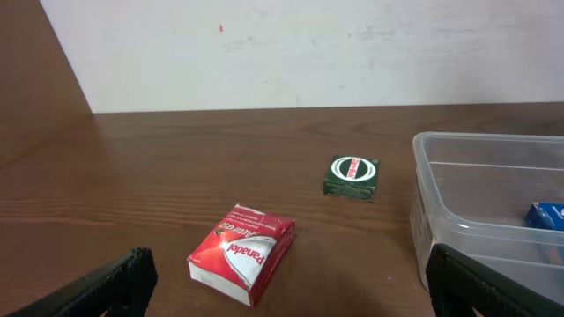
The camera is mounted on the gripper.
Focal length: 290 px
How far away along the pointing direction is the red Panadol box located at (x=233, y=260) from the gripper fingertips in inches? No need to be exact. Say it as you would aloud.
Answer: Five inches
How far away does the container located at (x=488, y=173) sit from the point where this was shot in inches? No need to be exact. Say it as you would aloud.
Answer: Twelve inches
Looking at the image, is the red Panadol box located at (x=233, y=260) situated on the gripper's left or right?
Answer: Left
